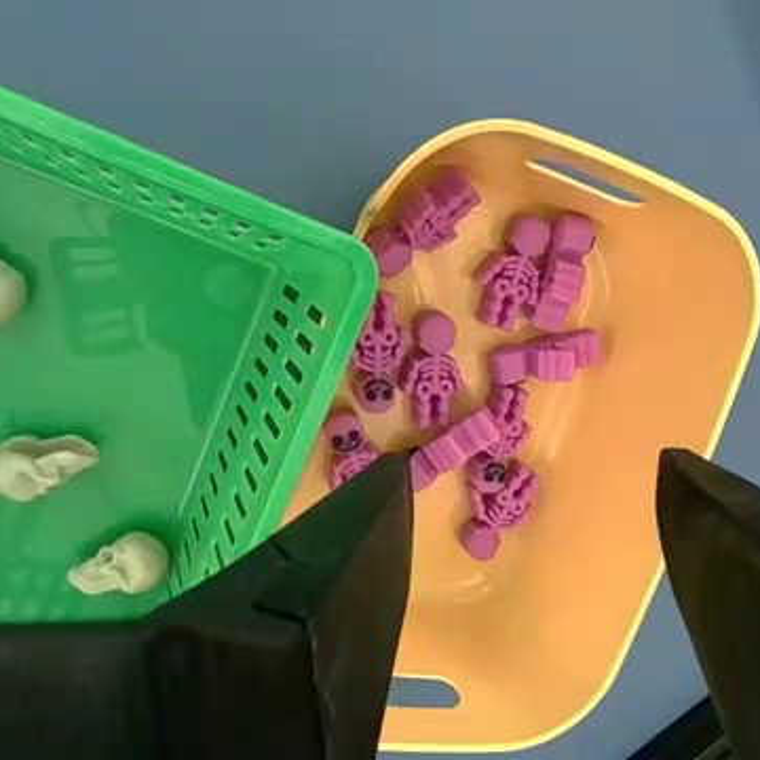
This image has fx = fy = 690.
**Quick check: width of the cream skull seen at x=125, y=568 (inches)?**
0.5in

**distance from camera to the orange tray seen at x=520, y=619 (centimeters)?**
22.2cm

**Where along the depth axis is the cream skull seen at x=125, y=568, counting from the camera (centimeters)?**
18.3cm

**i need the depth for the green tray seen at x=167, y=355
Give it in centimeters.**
18.5cm

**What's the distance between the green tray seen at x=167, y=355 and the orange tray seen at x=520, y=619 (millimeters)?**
134mm

